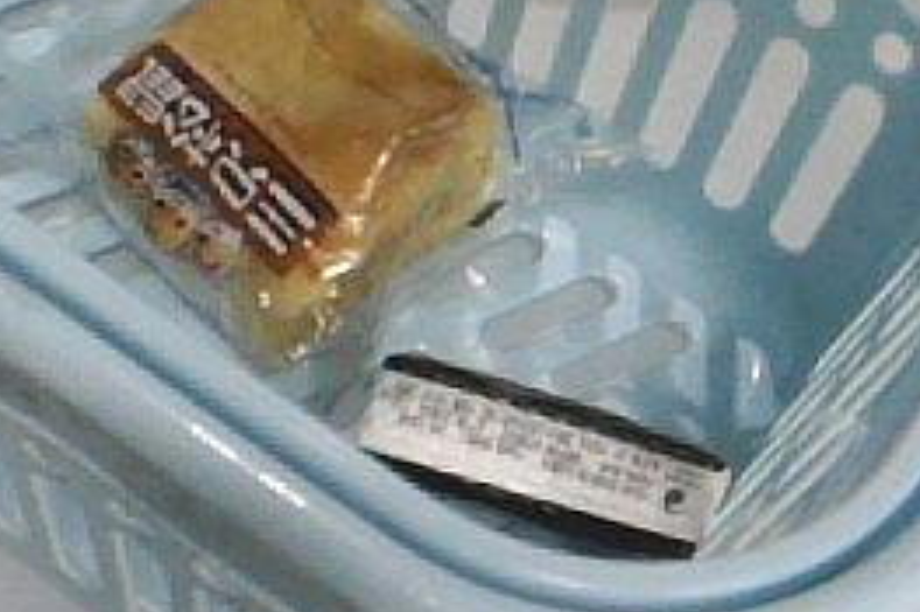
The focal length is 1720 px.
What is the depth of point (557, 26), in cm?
41.0
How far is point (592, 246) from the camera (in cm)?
43.7
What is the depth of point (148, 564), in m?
0.331
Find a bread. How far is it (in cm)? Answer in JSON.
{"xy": [288, 138], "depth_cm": 37.2}
